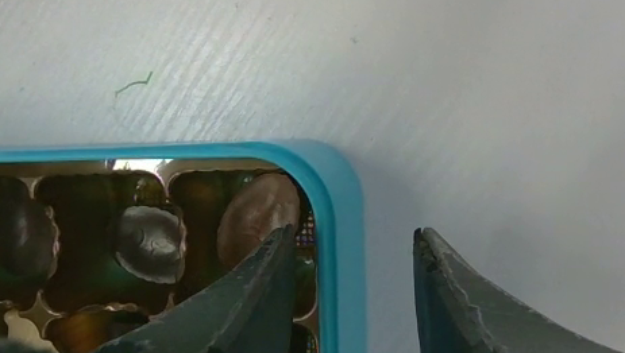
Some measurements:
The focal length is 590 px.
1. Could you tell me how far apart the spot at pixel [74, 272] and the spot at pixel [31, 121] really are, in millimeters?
75 millimeters
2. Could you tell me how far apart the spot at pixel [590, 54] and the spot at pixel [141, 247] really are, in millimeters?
157 millimeters
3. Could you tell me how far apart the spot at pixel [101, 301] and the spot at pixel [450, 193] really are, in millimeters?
119 millimeters
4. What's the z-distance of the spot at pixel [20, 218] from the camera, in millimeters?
193 millimeters
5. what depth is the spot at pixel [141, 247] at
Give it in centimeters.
18.4 centimeters
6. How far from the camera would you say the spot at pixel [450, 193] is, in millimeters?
199 millimeters
